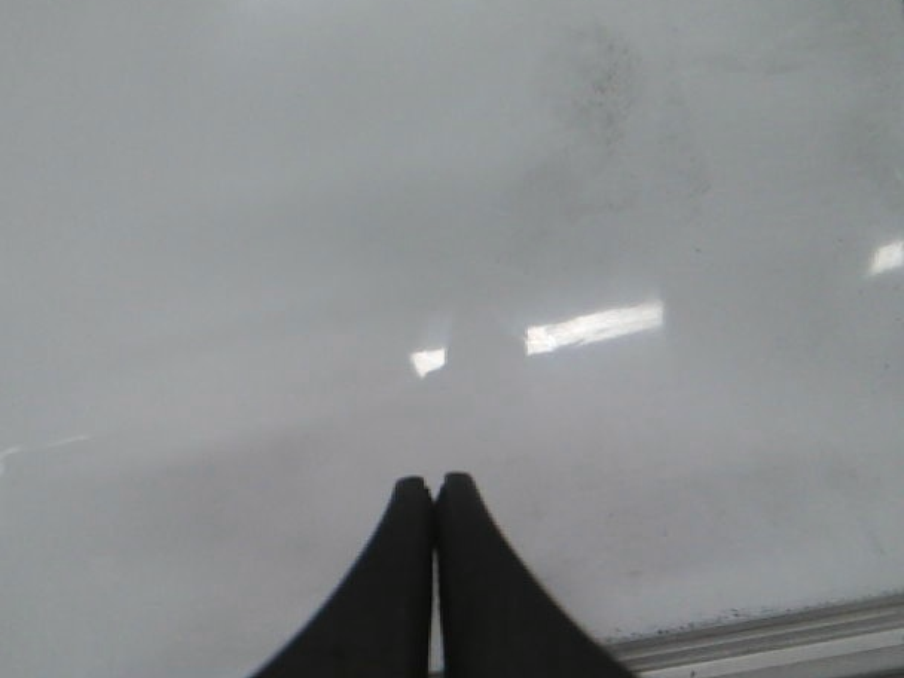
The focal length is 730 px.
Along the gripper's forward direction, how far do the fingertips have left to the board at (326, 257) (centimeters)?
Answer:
Something like 9.6 centimeters.
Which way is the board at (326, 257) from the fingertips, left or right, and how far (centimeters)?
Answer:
Looks like 2.9 centimeters to the left.
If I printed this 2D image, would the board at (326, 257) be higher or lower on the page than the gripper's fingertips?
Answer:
The board at (326, 257) is higher in the 2D image.
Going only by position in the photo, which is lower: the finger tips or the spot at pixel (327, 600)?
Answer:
In the photo, the spot at pixel (327, 600) appears lower than the finger tips.
